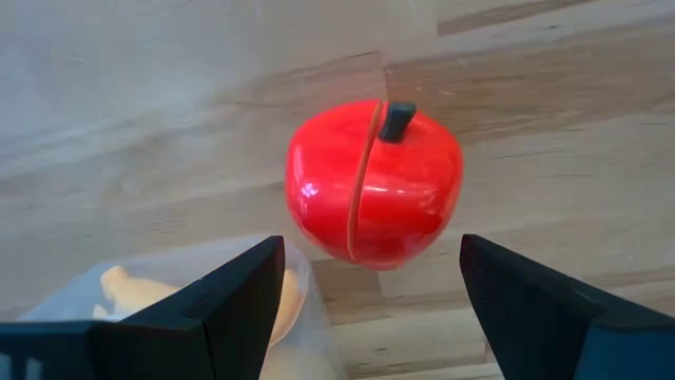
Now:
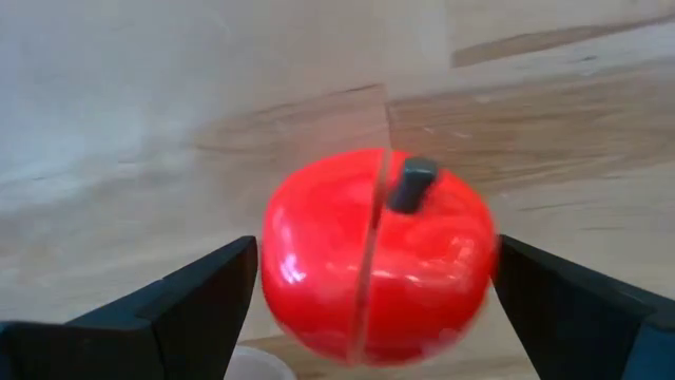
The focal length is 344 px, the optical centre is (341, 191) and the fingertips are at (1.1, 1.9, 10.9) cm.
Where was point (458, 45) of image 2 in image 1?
[443, 17]
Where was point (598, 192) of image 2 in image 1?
[563, 143]
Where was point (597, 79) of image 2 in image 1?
[558, 45]
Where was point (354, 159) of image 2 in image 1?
[356, 107]
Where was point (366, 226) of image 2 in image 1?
[361, 154]
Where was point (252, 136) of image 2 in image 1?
[278, 94]
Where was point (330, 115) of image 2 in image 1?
[339, 76]
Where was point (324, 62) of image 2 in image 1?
[334, 33]
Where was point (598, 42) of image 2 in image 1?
[560, 13]
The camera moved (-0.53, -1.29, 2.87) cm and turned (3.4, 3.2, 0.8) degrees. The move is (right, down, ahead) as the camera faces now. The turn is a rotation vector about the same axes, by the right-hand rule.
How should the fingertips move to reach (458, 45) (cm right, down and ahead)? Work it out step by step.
Same point in image 1: (443, 17)
Lens distortion: small
Without the rotation = (443, 17) rotated by (-3.4, -3.2, -0.8) degrees = (418, 43)
Parallax in x = 418 - 458 = -40 px
Pixels from centre = 418 - 341 = 77 px
Depth = (focal length × move right - pixels from centre × move ahead) / parallax = (344 × (-0.53) - 77 × 2.87) / (-40) = (-182.32 - 220.99) / (-40) = -403.31 / (-40) = 10.1 cm
Right of the camera = (x - centre x) × depth / focal length = (458 - 341) × 10.1 / 344 = 3.4 cm
Down from the camera = (y - centre y) × depth / focal length = (45 - 191) × 10.1 / 344 = -4.3 cm
From the fingertips = (right, down, depth) - fingertips = (3.4, -4.3, 10.1) - (1.1, 1.9, 10.9) = (2.3, -6.2, -0.8) cm
Between the fingers? no
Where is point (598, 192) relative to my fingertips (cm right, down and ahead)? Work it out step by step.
Same point in image 1: (563, 143)
Lens distortion: small
Without the rotation = (563, 143) rotated by (-3.4, -3.2, -0.8) degrees = (535, 162)
Parallax in x = 535 - 598 = -63 px
Pixels from centre = 535 - 341 = 194 px
Depth = (focal length × move right - pixels from centre × move ahead) / parallax = (344 × (-0.53) - 194 × 2.87) / (-63) = (-182.32 - 556.78) / (-63) = -739.1 / (-63) = 11.7 cm
Right of the camera ≈ 8.9 cm
Down from the camera ≈ 0.0 cm
From the fingertips = (right, down, depth) - fingertips = (8.9, 0.0, 11.7) - (1.1, 1.9, 10.9) = (7.8, -1.9, 0.8) cm
Between the fingers? no
